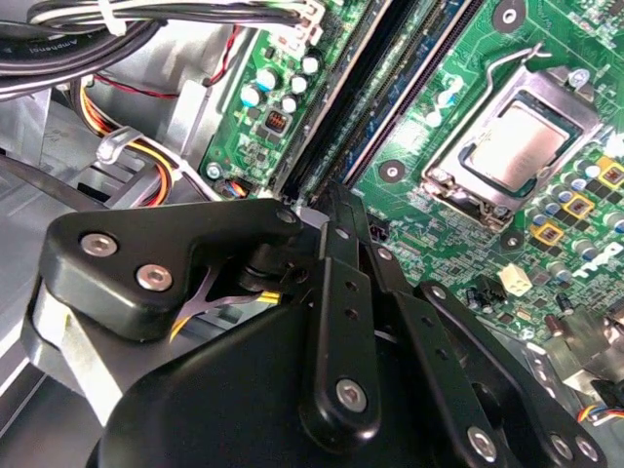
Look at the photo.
**Depth-wise, which is further back, the surface at 494,416 or the surface at 296,418?**
The surface at 494,416.

**Between the surface at 228,132 and the surface at 405,340, which is nearer the lens?**
The surface at 405,340.

**The surface at 279,125 — depth?**
167 mm.

**Out of the surface at 484,258 and the surface at 552,93, which one is the farther away?**
The surface at 484,258.

**need distance the surface at 484,258 to the surface at 405,340**
137 mm.

